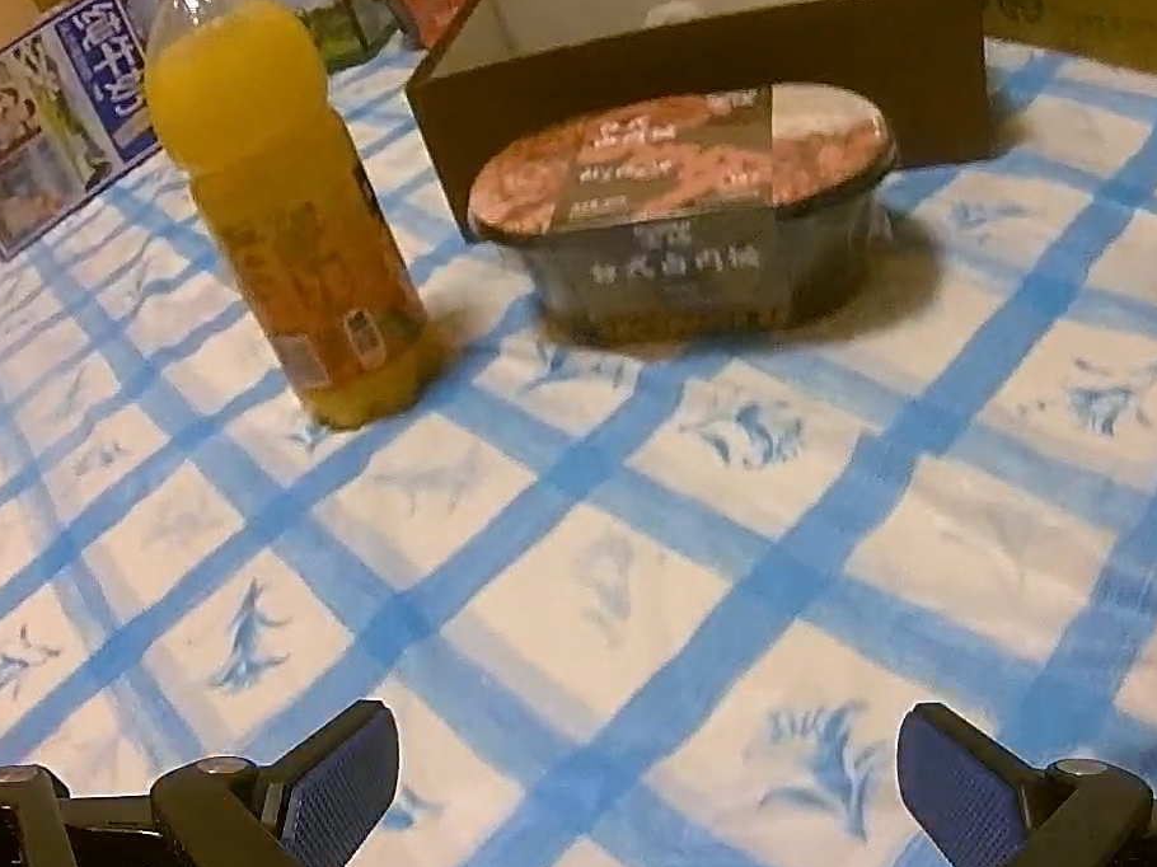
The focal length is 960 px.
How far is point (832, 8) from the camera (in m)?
0.47
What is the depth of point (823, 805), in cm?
28.9
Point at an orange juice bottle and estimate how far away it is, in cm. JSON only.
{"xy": [258, 140], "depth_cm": 39.6}
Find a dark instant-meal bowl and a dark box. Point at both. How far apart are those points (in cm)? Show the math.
Dark instant-meal bowl: at (683, 215), depth ≈ 40.8 cm
Dark box: at (858, 3), depth ≈ 47.1 cm
Difference in the image plane ≈ 18.0 cm
Depth difference = 47.1 − 40.8 = 6.3 cm
Distance = √(difference in the image plane² + depth difference²) = √(18.0² + 6.3²) = 19.1 cm
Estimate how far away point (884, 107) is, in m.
0.52
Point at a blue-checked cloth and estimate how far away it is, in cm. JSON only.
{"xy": [1085, 484], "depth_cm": 35.1}
